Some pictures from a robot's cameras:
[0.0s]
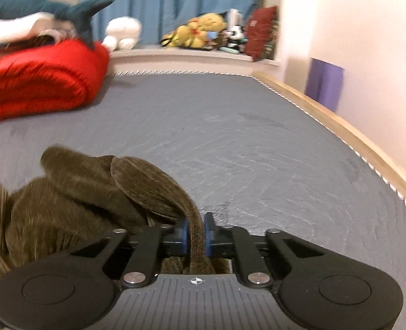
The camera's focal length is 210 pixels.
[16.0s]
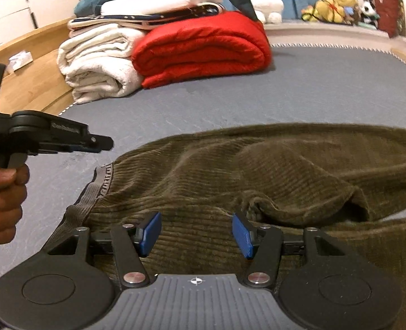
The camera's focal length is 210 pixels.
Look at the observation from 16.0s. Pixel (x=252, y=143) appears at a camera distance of 35.7 centimetres.
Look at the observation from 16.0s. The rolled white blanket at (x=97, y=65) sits 85.5 centimetres from the camera.
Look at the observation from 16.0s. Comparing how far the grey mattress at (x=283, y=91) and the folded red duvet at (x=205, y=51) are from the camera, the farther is the folded red duvet.
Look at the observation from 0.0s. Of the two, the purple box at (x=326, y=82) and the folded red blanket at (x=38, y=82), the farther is the purple box.
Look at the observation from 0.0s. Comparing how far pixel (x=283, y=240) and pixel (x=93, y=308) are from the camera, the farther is pixel (x=283, y=240).
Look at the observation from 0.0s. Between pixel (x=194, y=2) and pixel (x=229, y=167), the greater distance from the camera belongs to pixel (x=194, y=2).
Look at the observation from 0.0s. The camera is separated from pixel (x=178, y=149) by 46.5 centimetres.
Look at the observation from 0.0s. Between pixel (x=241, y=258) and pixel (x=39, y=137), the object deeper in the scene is pixel (x=39, y=137).
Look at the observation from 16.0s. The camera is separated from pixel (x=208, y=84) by 76.5 centimetres.
